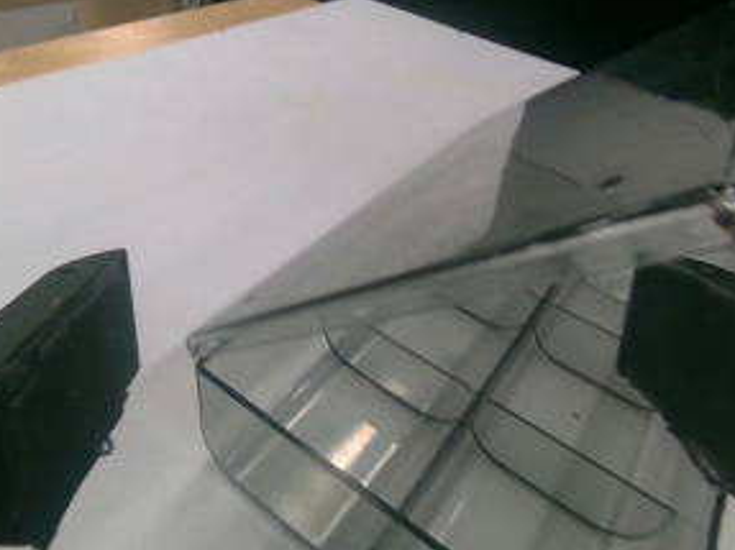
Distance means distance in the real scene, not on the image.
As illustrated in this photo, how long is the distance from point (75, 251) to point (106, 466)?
4.21 inches

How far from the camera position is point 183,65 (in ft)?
1.30

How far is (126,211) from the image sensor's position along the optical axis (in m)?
0.26

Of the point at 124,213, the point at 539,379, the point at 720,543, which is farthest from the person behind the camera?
the point at 124,213

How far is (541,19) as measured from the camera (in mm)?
726

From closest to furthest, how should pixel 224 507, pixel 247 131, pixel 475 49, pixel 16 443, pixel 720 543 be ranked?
pixel 16 443, pixel 224 507, pixel 720 543, pixel 247 131, pixel 475 49

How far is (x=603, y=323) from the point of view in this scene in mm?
253

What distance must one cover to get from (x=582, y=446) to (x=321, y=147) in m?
0.22

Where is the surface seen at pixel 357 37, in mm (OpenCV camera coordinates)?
(-10, -215, 499)

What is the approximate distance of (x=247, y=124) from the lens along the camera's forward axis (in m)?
0.34

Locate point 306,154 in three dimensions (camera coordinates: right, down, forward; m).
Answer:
(-0.037, -0.071, 0.325)

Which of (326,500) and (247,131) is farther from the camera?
(247,131)

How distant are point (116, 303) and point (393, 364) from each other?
14.0cm

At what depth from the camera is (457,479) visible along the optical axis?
182 millimetres

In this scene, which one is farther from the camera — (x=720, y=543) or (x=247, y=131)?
(x=247, y=131)

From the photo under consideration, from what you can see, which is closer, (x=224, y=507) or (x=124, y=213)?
(x=224, y=507)

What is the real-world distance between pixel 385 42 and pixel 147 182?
304mm

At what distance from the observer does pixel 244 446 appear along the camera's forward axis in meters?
0.18

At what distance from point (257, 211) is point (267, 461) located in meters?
0.14

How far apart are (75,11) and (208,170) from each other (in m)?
1.49

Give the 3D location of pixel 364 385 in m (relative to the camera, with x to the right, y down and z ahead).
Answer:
(-0.001, 0.040, 0.205)

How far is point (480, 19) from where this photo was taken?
0.78m

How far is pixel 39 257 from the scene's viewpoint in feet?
0.73
